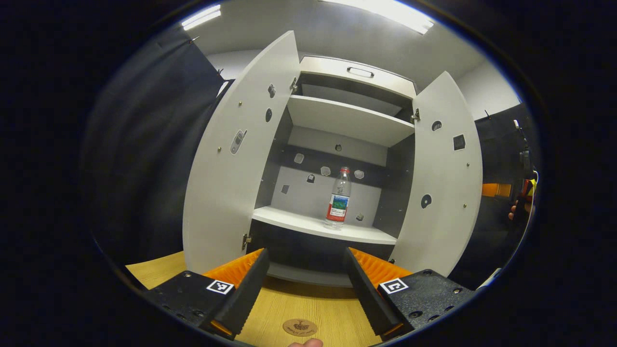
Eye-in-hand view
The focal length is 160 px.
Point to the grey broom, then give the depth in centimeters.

Not found

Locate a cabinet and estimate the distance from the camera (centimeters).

x=354, y=120, 54 cm

